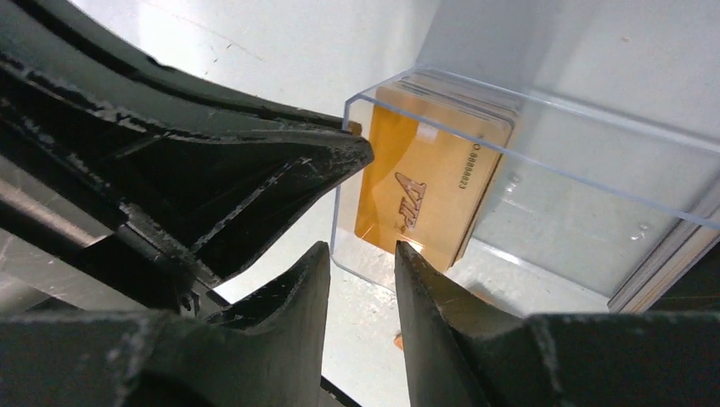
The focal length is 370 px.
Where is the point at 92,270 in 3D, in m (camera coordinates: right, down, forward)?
(-0.071, 0.017, 0.095)

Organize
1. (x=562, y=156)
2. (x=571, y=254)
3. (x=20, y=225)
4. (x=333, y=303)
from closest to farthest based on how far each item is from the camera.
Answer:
(x=20, y=225)
(x=562, y=156)
(x=571, y=254)
(x=333, y=303)

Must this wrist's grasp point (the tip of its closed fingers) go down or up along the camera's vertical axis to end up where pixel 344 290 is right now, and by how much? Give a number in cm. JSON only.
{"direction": "down", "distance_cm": 5.5}

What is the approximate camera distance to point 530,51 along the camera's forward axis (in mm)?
155

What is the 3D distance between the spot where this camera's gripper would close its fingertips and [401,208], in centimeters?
3.8

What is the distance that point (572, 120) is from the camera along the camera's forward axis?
16.0 cm

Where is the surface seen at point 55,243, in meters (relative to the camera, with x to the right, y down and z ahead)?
(-0.074, 0.009, 0.087)

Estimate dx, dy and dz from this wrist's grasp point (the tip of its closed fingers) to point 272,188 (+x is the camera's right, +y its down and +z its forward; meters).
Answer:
(-0.033, -0.023, -0.015)

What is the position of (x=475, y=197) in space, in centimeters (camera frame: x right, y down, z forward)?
(4.8, -0.3, 15.5)

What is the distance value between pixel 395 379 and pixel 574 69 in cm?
29.4

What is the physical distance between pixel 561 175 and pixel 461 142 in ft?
0.21

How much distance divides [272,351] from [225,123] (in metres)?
0.08

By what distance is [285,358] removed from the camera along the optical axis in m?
0.06

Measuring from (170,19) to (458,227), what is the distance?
0.24 meters

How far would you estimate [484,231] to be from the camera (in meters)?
0.21

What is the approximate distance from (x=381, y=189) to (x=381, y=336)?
7.13 inches

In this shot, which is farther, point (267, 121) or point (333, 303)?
point (333, 303)

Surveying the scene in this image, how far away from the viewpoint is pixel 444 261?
18.1cm

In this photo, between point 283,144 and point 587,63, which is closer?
point 283,144

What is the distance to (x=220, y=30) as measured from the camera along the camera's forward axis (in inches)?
9.20

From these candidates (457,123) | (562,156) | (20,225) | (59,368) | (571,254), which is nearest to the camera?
(59,368)

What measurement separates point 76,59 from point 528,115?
16.5 cm

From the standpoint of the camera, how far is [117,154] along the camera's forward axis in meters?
0.09

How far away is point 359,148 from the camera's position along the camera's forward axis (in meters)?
0.15

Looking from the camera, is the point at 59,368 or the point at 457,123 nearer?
the point at 59,368

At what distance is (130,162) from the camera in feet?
0.32

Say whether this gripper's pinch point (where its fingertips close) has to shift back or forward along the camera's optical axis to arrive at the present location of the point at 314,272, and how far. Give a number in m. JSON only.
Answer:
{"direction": "back", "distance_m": 0.042}
